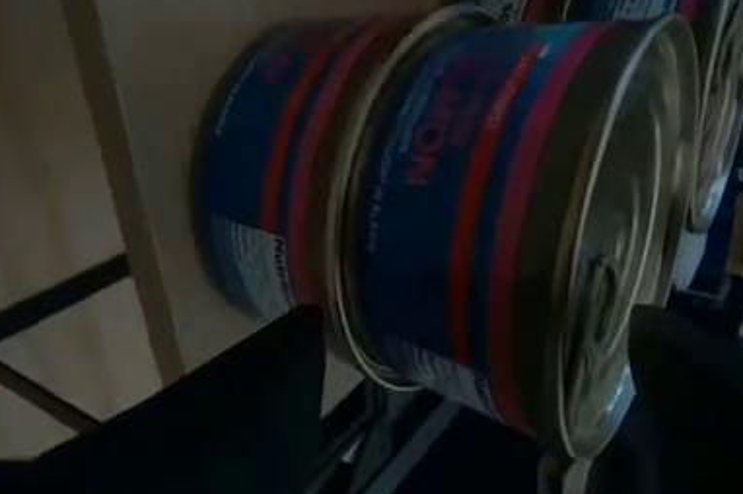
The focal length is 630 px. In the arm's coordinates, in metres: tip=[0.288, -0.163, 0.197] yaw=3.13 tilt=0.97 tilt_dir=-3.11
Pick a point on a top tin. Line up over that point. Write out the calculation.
Top tin: pixel (539, 199)
Where the gripper would land: (477, 326)
Offset right in the image ≈ 0.008 m
Offset up in the image ≈ 0.022 m
Image right, in the arm's axes = (cos(yaw), sin(yaw)) = (cos(3.13), sin(3.13)) = (-1.000, 0.012)
Image up, in the arm's axes = (-sin(yaw), cos(yaw)) = (-0.012, -1.000)
Move = offset right × image right + offset up × image up = 0.008 × (-1.000, 0.012) + 0.022 × (-0.012, -1.000) = (-0.008, -0.022) m
Target = tip + move = (0.288, -0.163) + (-0.008, -0.022) = (0.280, -0.185) m
Distance to move = √((-0.008)² + (-0.022)²) = 0.023 m
Lined up before the move (within 0.02 m)? 0.023 ≥ 0.02, so no
